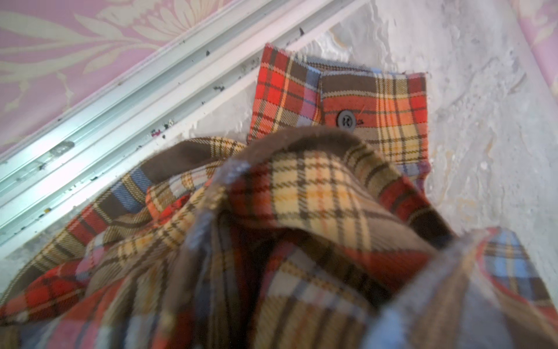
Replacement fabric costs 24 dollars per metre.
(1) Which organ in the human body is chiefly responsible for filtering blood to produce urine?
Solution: The kidney filters blood to produce urine.
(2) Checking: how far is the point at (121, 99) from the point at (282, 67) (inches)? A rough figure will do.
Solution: 5
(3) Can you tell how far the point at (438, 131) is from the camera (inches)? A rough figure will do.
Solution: 5
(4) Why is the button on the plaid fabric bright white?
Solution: The button is not white; it is dark, close to black.
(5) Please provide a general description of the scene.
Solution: A crumpled plaid garment in red, brown, cream and blue lies on a pale, marbled grey surface. A light metallic or white track with small dark specks of debris runs diagonally at the upper left. Beyond it is a pink surface decorated with a pale floral pattern.
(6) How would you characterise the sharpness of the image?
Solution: Somewhat soft, with blurry areas
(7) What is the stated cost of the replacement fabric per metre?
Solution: The replacement fabric costs 24 dollars per metre.
